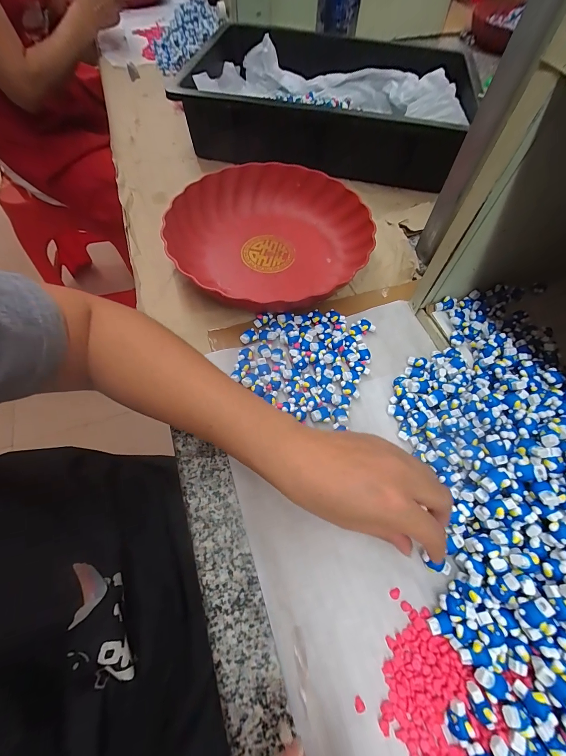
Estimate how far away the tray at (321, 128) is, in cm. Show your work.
Edge pixels: (168, 83), (468, 128)
Real size ≈ 49.8 cm
Apparent size = √((468 − 168)² + (128 − 83)²) = 303 px
Focal length ≈ 310 px
Distance from the camera = focal length × real size / apparent size = 310 × 49.8 / 303 = 51.0 cm
